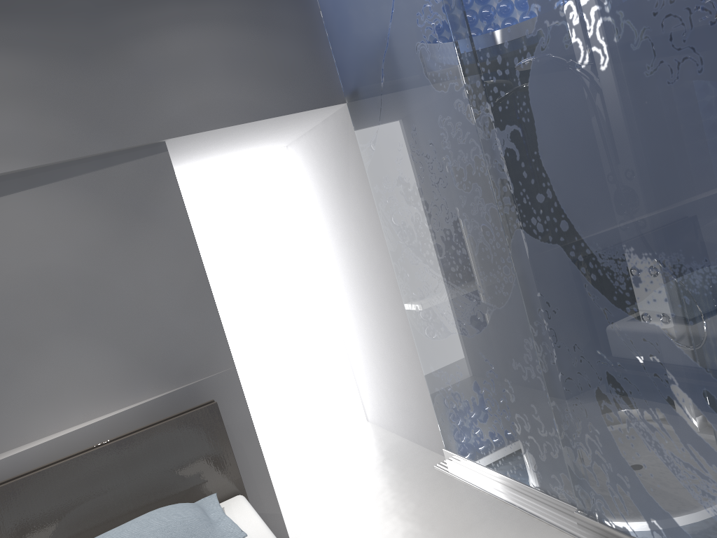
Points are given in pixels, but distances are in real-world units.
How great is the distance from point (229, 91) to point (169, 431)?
1.58m

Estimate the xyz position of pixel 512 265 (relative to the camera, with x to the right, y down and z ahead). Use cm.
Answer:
(58, -1, 234)

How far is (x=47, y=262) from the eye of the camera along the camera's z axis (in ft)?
8.68

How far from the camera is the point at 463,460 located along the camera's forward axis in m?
3.22

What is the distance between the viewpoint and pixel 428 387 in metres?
3.34

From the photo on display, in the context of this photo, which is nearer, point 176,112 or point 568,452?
point 568,452

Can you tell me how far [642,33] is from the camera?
1.59m

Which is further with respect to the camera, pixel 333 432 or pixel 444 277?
pixel 333 432

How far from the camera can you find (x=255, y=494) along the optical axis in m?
2.96

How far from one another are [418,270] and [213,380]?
111cm

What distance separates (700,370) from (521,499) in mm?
1314

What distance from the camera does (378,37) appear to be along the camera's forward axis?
2.75 metres

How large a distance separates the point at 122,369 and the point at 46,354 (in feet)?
1.02

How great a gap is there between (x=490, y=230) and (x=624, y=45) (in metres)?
0.93

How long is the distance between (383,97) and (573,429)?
1.65 meters

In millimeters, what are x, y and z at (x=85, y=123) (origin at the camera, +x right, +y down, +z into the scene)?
(-1181, -628, 2683)

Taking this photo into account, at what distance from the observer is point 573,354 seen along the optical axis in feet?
7.18

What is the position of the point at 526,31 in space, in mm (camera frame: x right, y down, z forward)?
(525, -741, 1936)

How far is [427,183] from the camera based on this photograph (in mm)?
2748

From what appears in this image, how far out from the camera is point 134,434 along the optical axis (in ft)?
8.39

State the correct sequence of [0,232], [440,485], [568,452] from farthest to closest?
[440,485] → [0,232] → [568,452]

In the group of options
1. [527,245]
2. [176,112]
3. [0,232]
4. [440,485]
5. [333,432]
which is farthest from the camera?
[333,432]

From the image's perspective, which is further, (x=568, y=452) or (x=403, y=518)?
(x=403, y=518)
